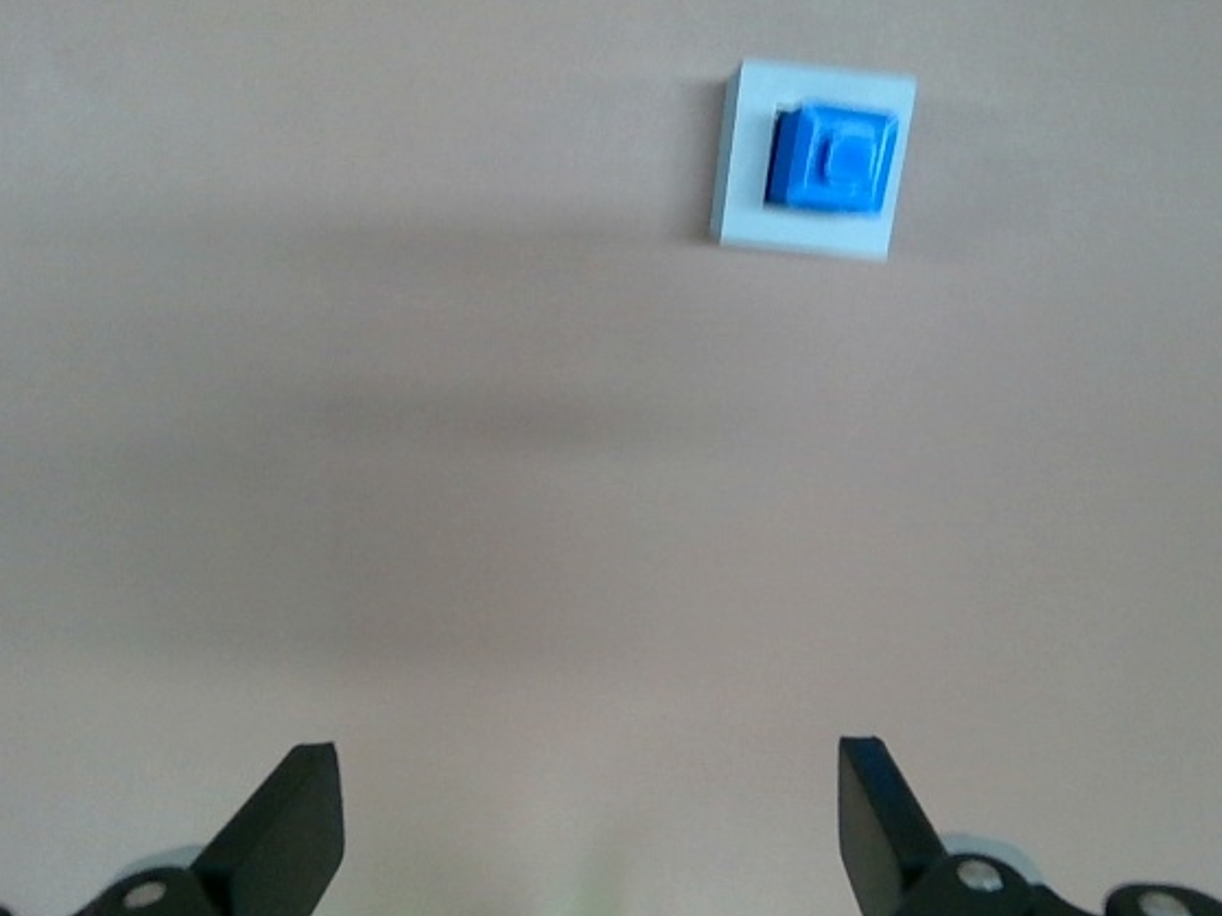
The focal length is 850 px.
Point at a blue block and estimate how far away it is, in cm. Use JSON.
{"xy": [812, 147], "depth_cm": 38.0}
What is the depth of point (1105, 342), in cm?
54.6
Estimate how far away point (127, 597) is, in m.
0.59
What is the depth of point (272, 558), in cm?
57.9
